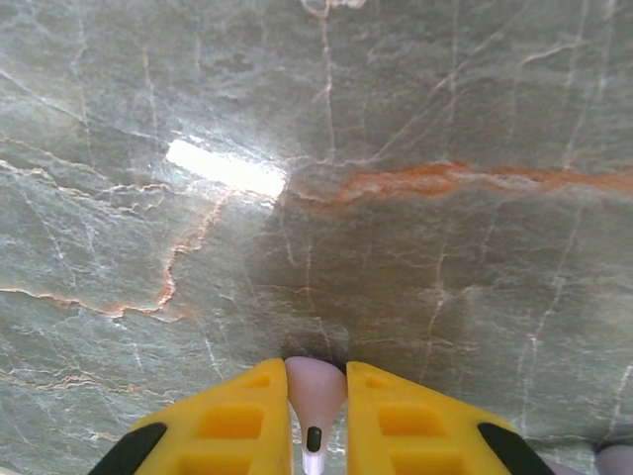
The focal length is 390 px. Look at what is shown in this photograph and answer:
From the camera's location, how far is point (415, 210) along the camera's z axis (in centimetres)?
7.0

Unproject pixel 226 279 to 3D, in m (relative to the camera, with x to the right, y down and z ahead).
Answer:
(-0.021, 0.010, 0.086)

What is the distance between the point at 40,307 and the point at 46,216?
0.032 meters

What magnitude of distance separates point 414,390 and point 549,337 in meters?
0.029

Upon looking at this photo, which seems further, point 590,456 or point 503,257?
point 590,456

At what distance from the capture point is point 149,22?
6.2 centimetres

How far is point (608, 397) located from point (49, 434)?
0.570ft

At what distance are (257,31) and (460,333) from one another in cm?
6.9

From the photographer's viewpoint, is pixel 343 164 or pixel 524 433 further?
pixel 524 433

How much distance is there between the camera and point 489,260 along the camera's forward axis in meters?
0.072

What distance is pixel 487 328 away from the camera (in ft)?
0.259

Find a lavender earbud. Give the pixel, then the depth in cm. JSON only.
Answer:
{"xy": [316, 391], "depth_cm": 8.8}

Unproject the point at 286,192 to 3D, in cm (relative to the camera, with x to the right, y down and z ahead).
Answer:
(-0.6, -0.8, 7.3)

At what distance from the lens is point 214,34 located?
6.1cm

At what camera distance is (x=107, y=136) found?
74 mm

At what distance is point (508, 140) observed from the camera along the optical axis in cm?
6.1

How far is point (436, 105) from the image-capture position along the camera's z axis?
0.198 feet
